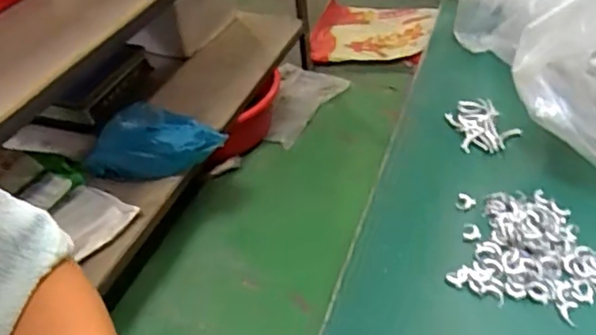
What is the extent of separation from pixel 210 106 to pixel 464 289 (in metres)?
1.237

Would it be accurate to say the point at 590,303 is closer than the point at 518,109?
Yes

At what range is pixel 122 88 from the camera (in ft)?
5.006

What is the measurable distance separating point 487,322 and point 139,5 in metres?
0.965

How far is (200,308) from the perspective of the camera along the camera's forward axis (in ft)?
4.091

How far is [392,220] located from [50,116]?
119.9cm

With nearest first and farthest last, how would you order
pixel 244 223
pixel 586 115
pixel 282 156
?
pixel 586 115 < pixel 244 223 < pixel 282 156

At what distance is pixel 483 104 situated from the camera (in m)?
0.511

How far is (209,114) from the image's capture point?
1.548m

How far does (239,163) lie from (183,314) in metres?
0.472

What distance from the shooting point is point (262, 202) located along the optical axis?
1506 mm

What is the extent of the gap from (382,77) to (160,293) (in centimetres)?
95.8

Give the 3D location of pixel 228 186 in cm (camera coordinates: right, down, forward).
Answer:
(-18.1, 5.1, 155.0)

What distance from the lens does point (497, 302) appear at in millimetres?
369

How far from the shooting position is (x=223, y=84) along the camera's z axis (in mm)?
1534

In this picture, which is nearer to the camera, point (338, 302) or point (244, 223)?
point (338, 302)

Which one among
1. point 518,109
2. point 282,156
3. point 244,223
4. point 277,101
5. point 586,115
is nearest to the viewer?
point 586,115

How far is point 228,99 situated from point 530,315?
1.241 meters

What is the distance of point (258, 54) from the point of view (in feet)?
4.983

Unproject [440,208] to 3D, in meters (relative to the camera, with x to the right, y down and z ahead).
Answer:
(0.104, 0.030, 0.432)

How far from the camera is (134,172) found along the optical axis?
1277mm

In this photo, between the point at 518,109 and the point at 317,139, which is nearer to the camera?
the point at 518,109

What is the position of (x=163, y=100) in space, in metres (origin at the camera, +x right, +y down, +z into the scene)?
(-0.358, -0.177, 1.573)
